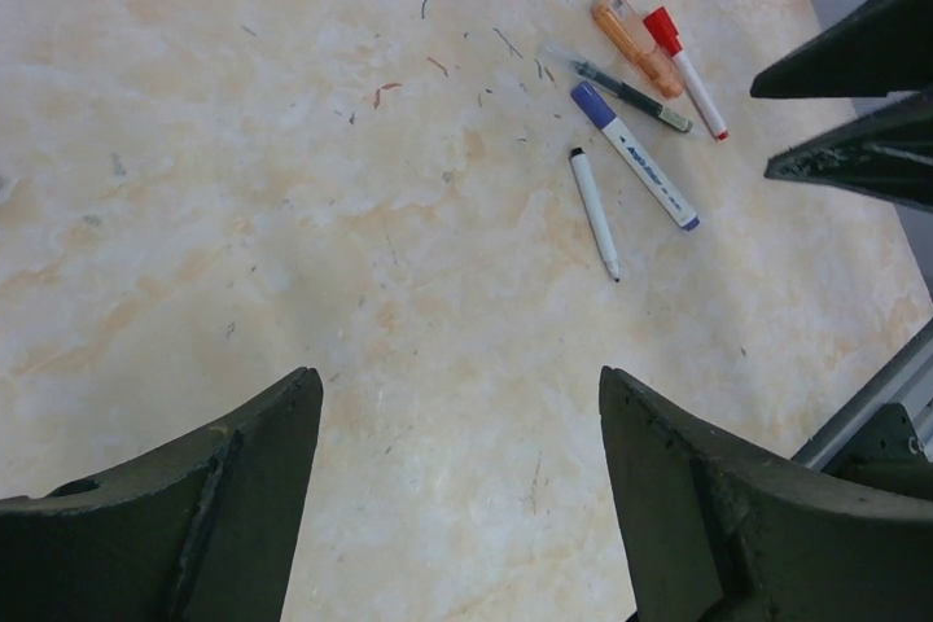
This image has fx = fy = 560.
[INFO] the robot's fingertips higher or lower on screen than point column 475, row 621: higher
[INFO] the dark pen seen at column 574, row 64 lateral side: right
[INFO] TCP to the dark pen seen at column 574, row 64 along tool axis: 0.27 m
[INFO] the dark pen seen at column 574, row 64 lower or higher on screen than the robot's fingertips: higher
